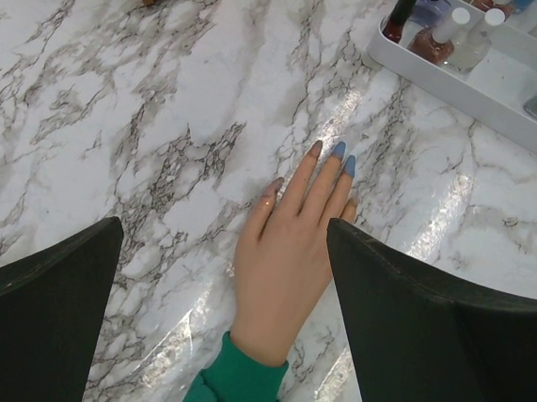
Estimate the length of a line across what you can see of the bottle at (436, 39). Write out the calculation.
Physical size ≈ 5.2 cm
Endpoints: (425, 58), (457, 7)
Size in pixels = √((457 − 425)² + (58 − 7)²) = 60 px
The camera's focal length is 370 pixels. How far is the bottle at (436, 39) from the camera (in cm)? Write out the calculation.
Distance = focal length × physical size ÷ size in pixels = 370 × 5.2 ÷ 60 = 32.1 cm
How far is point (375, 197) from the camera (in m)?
0.34
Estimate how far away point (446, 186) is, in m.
0.34
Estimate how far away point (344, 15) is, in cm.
39.2
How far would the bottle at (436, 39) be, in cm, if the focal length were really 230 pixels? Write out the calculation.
Distance = focal length × physical size ÷ size in pixels = 230 × 5.2 ÷ 60 = 19.9 cm
